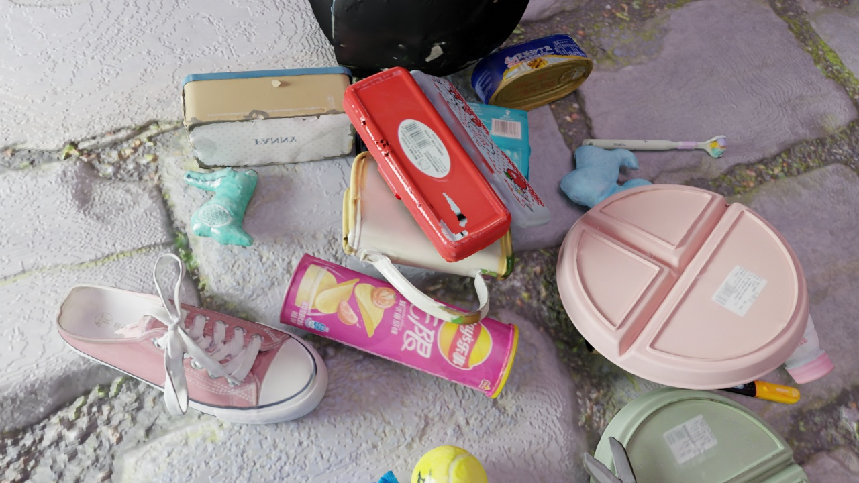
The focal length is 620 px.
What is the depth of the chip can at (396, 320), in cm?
56.9
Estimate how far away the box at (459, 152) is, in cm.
59.4
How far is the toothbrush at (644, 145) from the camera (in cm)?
75.4
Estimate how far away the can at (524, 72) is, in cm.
73.1
